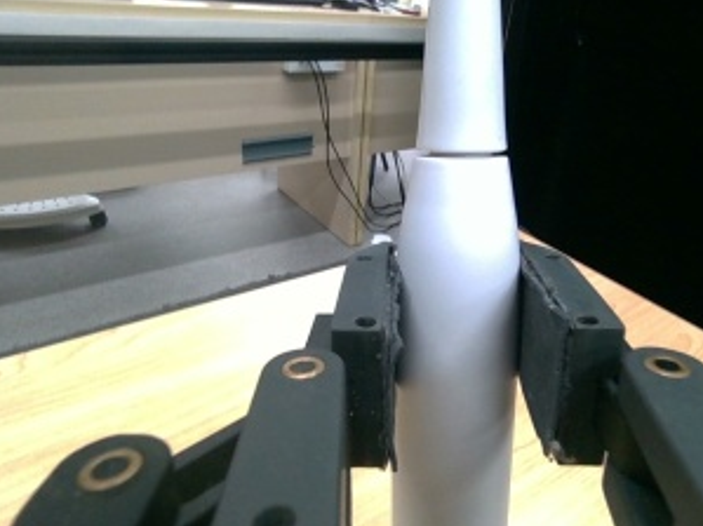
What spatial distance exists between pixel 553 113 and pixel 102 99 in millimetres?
1062

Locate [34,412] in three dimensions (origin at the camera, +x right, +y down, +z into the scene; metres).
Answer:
(-0.193, 0.091, 0.331)

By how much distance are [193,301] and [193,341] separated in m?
1.12

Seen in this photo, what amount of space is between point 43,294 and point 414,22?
1.24 meters

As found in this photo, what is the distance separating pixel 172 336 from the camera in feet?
1.30

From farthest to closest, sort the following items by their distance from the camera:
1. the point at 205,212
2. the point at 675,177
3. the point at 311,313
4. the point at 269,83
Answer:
1. the point at 205,212
2. the point at 269,83
3. the point at 675,177
4. the point at 311,313

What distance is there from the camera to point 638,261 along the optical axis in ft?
3.54

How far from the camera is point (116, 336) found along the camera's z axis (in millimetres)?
393

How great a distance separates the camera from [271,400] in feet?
0.21

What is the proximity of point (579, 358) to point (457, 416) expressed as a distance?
0.094ft

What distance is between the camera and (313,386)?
66 millimetres

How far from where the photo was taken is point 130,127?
1260 mm

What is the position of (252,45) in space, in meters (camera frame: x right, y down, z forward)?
(-0.199, -0.446, 1.064)

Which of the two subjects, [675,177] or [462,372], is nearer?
[462,372]

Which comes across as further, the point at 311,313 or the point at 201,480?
the point at 311,313

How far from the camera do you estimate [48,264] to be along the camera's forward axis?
5.234 feet

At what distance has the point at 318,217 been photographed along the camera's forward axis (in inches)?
75.74

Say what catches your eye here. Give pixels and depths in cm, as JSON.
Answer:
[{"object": "white electric toothbrush", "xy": [464, 268], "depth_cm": 8.5}]
